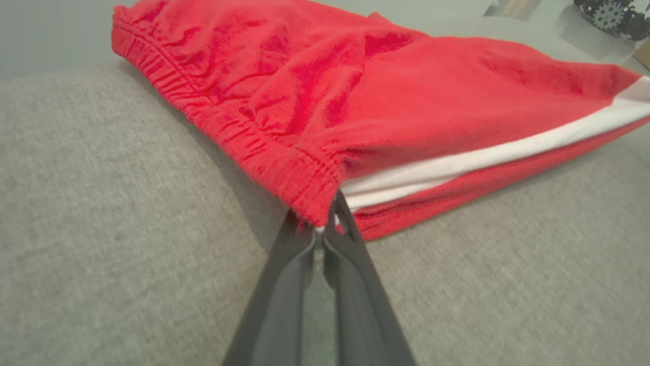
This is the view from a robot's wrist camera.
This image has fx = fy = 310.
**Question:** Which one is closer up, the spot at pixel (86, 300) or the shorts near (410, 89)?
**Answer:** spot at pixel (86, 300)

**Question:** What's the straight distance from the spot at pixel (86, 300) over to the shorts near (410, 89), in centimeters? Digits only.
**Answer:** 17.7

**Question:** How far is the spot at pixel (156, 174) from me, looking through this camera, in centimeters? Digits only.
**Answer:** 11.7

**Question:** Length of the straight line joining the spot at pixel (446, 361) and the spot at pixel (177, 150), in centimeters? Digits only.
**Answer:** 12.8

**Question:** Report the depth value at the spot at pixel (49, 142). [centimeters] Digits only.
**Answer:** 11.5

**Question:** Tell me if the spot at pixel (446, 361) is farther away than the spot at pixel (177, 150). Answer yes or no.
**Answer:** No

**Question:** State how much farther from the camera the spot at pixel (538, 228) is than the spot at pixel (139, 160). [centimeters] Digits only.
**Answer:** 3.2

